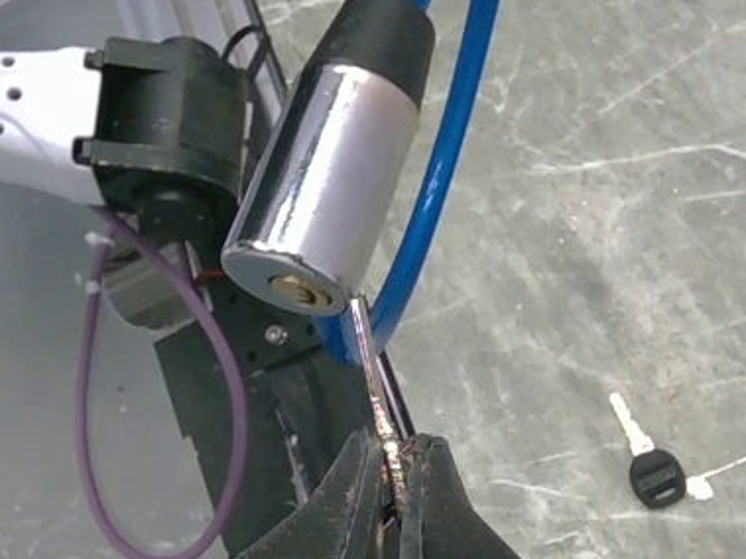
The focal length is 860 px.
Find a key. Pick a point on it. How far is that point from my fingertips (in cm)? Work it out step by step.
Where the fingertips would meet: at (401, 450), depth ≈ 14.9 cm
Key: at (654, 469), depth ≈ 44.0 cm
Ahead = object depth − fingertip depth = 44.0 − 14.9 = 29.1 cm
Right of the fingertips ≈ 11.9 cm
Down from the fingertips ≈ 4.7 cm
Distance = √(ahead² + right² + down²) = √(29.1² + 11.9² + 4.7²) = 31.8 cm
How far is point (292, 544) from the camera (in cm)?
9.3
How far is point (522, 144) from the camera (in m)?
0.506
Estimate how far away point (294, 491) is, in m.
0.486
